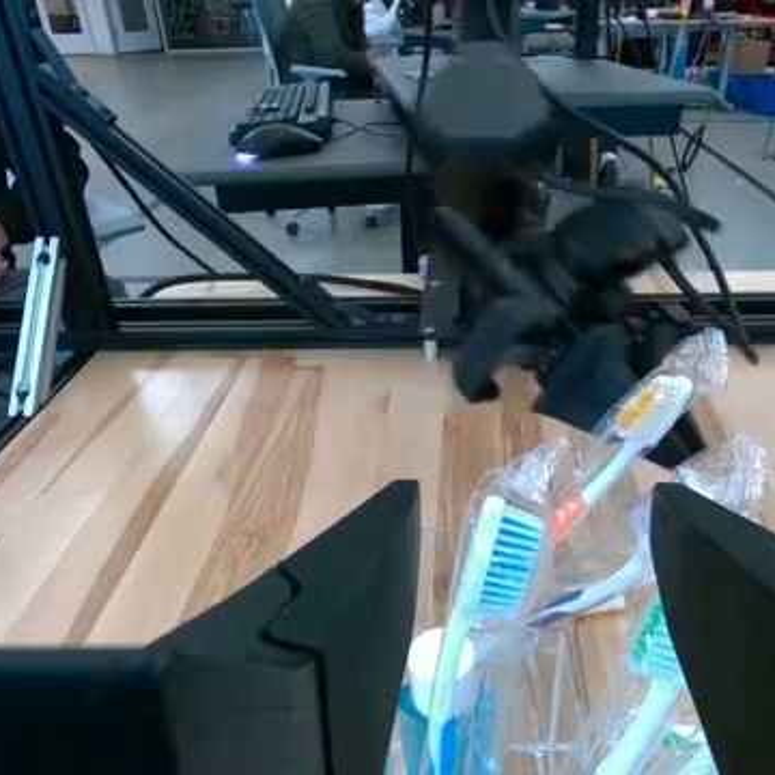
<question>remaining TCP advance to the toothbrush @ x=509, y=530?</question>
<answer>about 47 millimeters</answer>
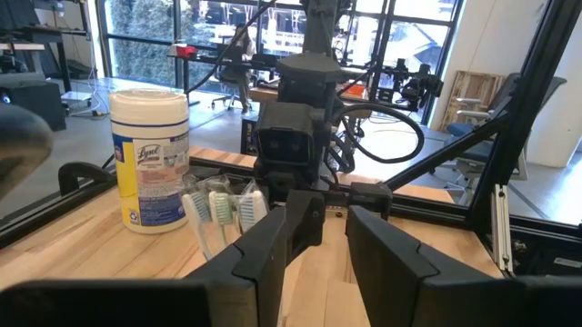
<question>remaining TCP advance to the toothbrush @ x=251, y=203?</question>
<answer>about 89 millimeters</answer>
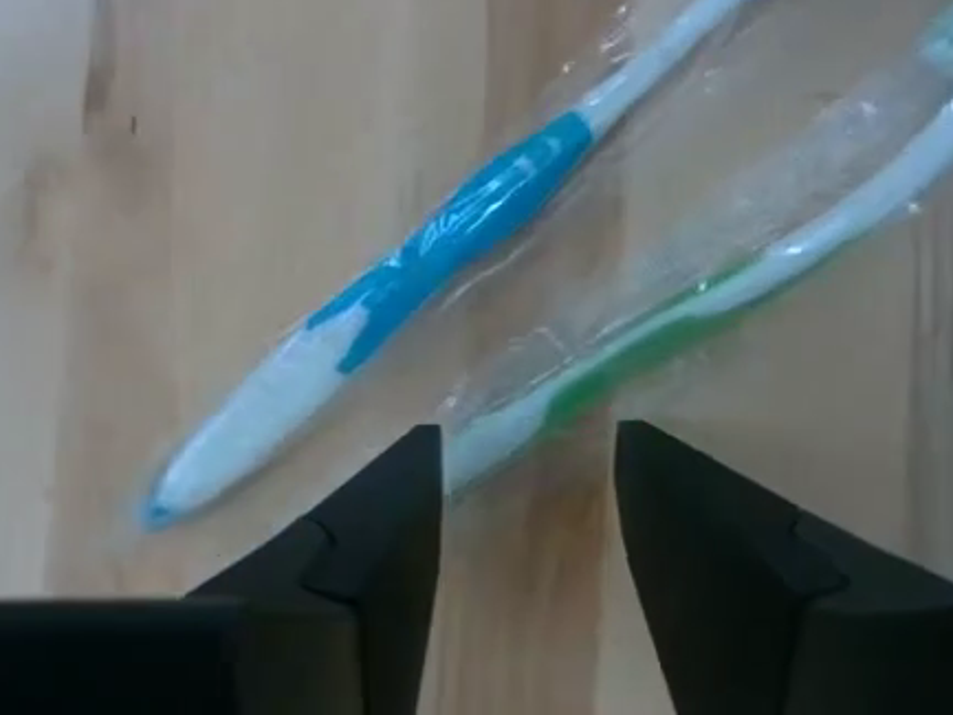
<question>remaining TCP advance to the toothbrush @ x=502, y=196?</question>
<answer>about 25 millimeters</answer>
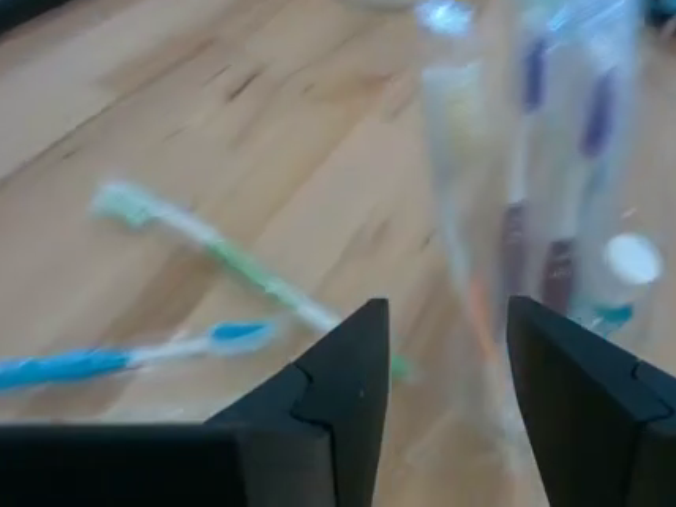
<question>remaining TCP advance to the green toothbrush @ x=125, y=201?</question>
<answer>about 170 millimeters</answer>
